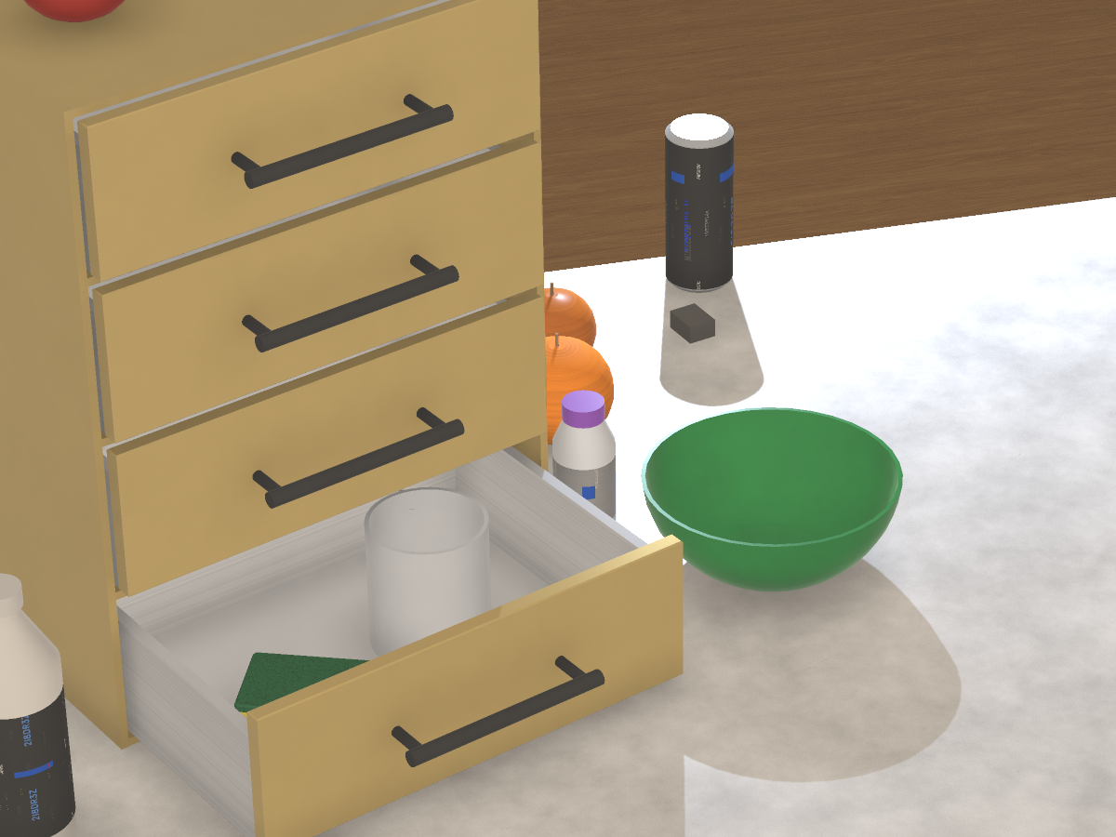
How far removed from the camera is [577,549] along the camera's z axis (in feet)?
8.865

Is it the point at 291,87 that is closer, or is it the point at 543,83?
the point at 291,87

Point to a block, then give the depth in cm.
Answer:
[692, 323], 304.5 cm

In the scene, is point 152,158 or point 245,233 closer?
point 152,158

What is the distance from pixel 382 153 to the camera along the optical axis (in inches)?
98.95

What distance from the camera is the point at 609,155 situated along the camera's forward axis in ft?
16.559

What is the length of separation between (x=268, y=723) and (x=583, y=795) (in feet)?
0.757

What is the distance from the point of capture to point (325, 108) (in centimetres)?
247.0

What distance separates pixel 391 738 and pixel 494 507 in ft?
0.990

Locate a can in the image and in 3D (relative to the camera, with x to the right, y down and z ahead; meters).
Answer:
(698, 203), at (0.109, -0.166, 3.069)

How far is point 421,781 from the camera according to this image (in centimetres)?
255.1

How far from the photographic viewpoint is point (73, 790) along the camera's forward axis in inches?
99.19

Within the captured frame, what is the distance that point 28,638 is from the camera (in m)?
2.448

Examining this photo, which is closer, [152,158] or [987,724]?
[152,158]

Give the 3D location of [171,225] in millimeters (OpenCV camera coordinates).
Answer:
(-237, -118, 2436)

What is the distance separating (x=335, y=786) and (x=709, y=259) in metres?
0.735

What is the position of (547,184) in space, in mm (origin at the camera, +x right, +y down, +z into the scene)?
(-13, -293, 4983)

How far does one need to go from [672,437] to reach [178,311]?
469 millimetres

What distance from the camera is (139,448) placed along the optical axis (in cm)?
249.6
